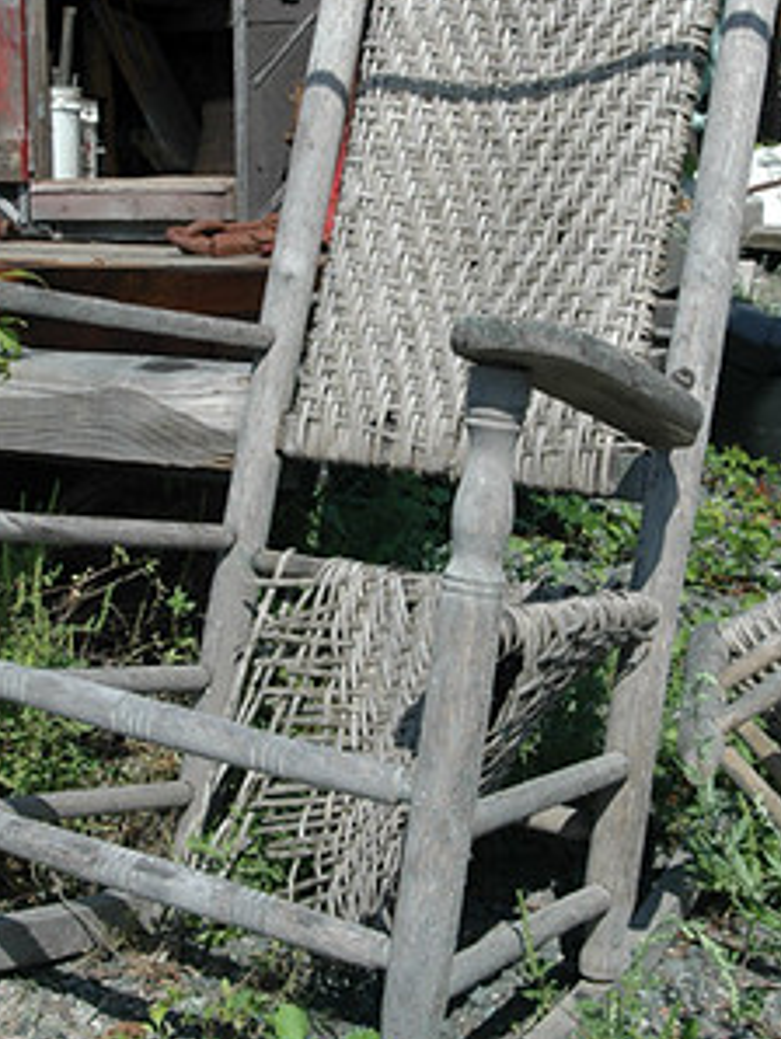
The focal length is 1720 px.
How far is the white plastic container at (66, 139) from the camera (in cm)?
653.5
